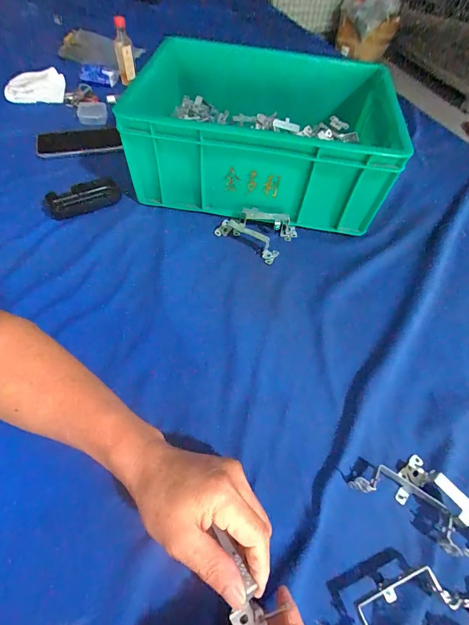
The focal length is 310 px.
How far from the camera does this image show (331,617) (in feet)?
0.83

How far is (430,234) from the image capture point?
0.53 meters

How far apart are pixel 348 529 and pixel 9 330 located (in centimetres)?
37.8

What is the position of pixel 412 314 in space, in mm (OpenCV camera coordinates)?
(247, 3, 423)

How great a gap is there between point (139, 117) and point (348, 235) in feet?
1.16

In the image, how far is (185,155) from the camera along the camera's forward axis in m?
0.43

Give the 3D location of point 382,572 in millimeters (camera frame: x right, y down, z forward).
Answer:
(132, 233, 273)

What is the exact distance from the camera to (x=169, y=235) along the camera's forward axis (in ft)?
1.66

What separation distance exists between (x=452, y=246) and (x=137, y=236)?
52.9 cm

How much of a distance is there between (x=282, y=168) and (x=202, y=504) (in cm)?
42.5

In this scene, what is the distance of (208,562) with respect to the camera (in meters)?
0.22

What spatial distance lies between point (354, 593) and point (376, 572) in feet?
0.09

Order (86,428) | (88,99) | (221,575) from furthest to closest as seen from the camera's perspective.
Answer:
(88,99)
(86,428)
(221,575)

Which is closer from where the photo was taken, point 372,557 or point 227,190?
point 372,557

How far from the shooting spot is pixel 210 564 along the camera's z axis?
0.22 metres

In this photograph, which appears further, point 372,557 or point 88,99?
point 88,99

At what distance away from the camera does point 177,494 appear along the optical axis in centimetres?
23.3

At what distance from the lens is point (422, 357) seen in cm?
38.3

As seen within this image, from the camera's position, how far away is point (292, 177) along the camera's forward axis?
1.497ft

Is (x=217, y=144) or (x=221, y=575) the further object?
(x=217, y=144)

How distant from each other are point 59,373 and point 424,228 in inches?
23.32

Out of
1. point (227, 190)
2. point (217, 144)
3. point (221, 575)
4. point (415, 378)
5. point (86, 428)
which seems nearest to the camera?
point (221, 575)

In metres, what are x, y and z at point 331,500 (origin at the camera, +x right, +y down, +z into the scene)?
(0.094, 0.183, 0.297)
